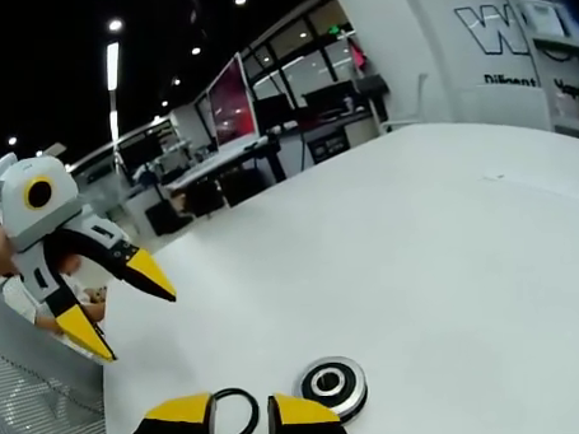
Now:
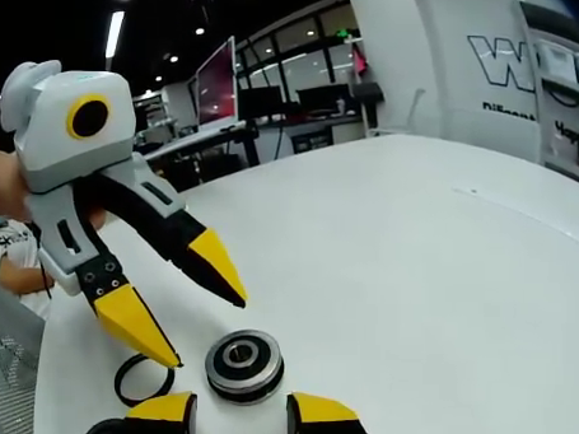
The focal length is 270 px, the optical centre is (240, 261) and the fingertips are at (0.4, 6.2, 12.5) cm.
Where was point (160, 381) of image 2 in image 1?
[248, 415]
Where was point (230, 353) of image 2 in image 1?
[318, 380]
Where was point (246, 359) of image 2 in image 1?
[333, 387]
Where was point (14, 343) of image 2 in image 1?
[60, 383]
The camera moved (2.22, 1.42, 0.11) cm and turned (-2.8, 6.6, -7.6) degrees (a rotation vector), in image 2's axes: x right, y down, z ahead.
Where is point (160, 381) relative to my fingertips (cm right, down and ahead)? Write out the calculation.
Same point in image 1: (248, 415)
Lens distortion: too large to triangulate
Estimated depth ≈ 15.4 cm
Right of the camera ≈ -5.0 cm
Down from the camera ≈ 7.6 cm
Offset = (right, down, depth) - fingertips = (-5.0, 7.6, 15.4) - (0.4, 6.2, 12.5) = (-5.4, 1.4, 2.9) cm
Between the fingers? no
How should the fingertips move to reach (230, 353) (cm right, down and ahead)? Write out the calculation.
Same point in image 1: (318, 380)
Lens distortion: too large to triangulate
Estimated depth ≈ 13.9 cm
Right of the camera ≈ -0.5 cm
Down from the camera ≈ 4.9 cm
Offset = (right, down, depth) - fingertips = (-0.5, 4.9, 13.9) - (0.4, 6.2, 12.5) = (-0.9, -1.3, 1.4) cm
Between the fingers? maybe
